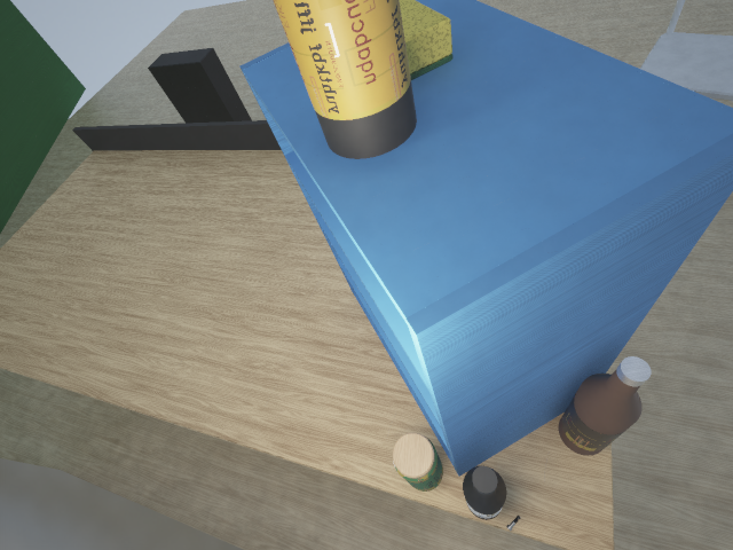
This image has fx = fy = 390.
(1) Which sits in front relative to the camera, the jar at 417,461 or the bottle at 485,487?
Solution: Checking the jar at 417,461 against the bottle at 485,487, the one with less depth is the bottle.
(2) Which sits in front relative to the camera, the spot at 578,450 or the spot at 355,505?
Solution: Checking the spot at 578,450 against the spot at 355,505, the one with less depth is the spot at 578,450.
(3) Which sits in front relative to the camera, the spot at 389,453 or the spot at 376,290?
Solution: Checking the spot at 389,453 against the spot at 376,290, the one with less depth is the spot at 376,290.
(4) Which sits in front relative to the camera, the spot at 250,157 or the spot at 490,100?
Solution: Checking the spot at 250,157 against the spot at 490,100, the one with less depth is the spot at 490,100.
